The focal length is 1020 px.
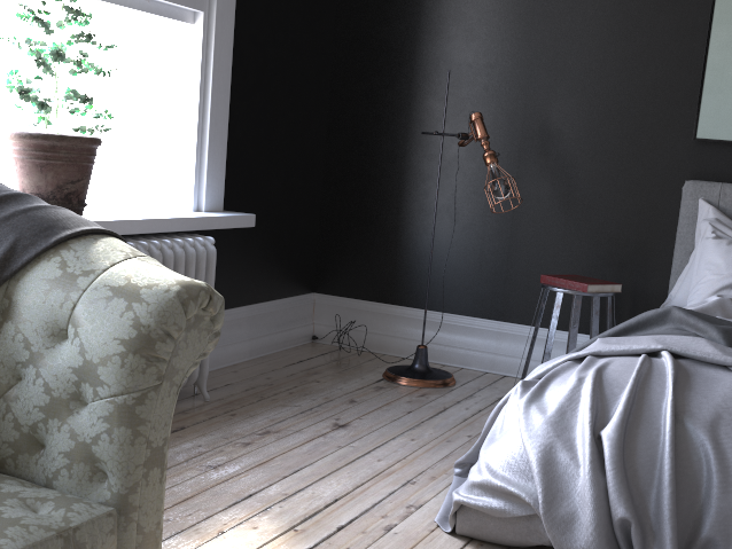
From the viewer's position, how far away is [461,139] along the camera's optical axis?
556 centimetres

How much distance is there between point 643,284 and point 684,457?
9.44 ft

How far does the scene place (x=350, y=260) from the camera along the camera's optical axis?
6714 mm

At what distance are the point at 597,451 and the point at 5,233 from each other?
1870 millimetres

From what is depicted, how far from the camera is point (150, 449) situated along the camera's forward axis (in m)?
2.46

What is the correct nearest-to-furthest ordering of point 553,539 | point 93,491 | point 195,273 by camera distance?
point 93,491 → point 553,539 → point 195,273

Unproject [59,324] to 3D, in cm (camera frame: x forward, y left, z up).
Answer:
(252, 76, -13)

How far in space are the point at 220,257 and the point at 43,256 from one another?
3143 mm

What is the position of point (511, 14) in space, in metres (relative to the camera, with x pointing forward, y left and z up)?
(6.15, -0.87, 1.55)

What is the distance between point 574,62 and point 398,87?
44.1 inches

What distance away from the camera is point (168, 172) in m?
5.41

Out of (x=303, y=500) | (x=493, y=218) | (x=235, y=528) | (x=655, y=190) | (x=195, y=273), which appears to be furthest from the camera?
(x=493, y=218)

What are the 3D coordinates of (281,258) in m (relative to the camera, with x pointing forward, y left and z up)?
(6.39, 0.53, 0.10)

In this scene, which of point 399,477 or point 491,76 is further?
point 491,76

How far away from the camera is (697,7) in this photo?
570 cm

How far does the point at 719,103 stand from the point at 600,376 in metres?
2.78

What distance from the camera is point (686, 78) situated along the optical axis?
5.75 metres

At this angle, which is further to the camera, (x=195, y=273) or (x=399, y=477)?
(x=195, y=273)

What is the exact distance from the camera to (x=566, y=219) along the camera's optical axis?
6093 mm

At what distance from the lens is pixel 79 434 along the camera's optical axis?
8.07ft

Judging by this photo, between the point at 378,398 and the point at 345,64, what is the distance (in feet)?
7.70

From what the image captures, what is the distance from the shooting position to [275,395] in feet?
17.4
